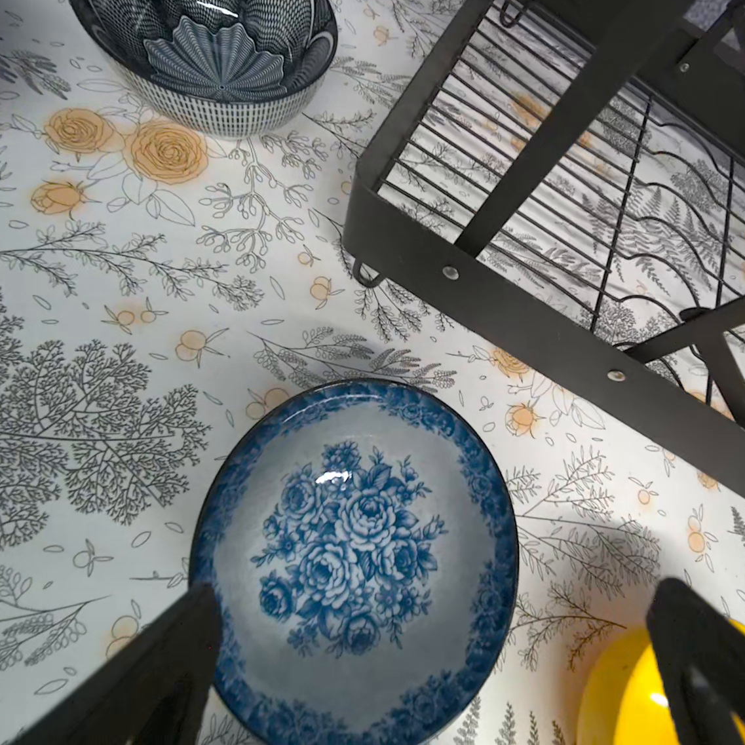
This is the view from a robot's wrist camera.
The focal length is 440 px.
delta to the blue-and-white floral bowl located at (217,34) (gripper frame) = Left by 122 millimetres, up by 125 millimetres, forward by 238 millimetres.
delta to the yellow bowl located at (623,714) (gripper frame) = Right by 74 millimetres, down by 107 millimetres, forward by 31 millimetres.
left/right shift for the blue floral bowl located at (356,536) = Left by 34 millimetres.
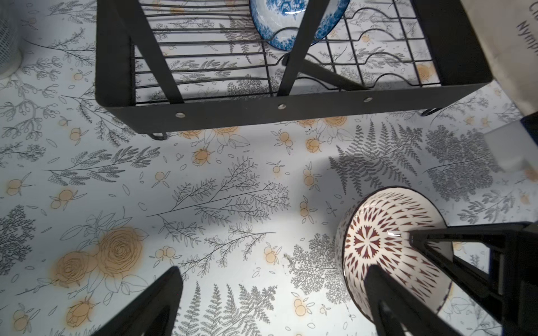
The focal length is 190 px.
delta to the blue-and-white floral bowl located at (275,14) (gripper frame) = Right by 5 millimetres, up by 142 millimetres, forward by 235 millimetres.
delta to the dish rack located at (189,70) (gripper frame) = Left by 105 millimetres, up by 82 millimetres, forward by 204 millimetres.
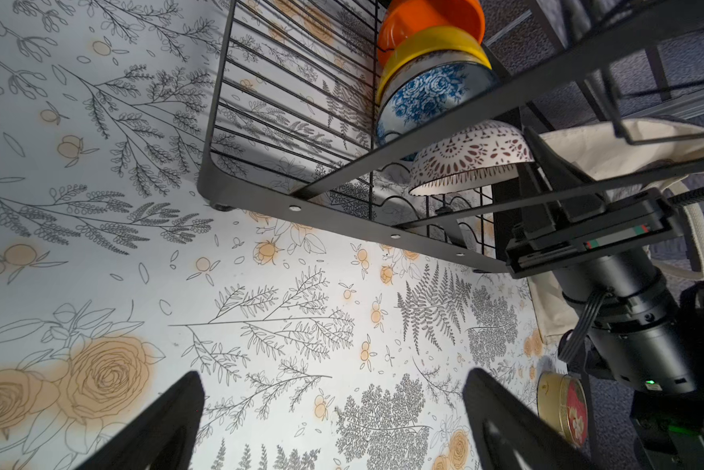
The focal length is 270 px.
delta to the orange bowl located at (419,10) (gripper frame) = Right by 90 millimetres, up by 151 millimetres, forward by 278 millimetres.
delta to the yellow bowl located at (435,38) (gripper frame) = Right by 91 millimetres, up by 121 millimetres, forward by 219 millimetres.
